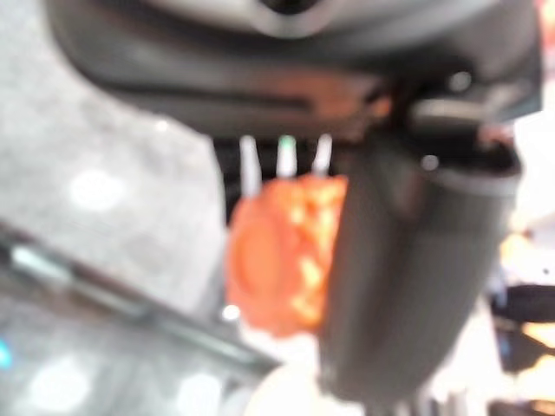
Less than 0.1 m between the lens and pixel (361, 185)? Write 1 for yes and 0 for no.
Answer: 1
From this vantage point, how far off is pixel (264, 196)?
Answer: The depth is 0.133 m.
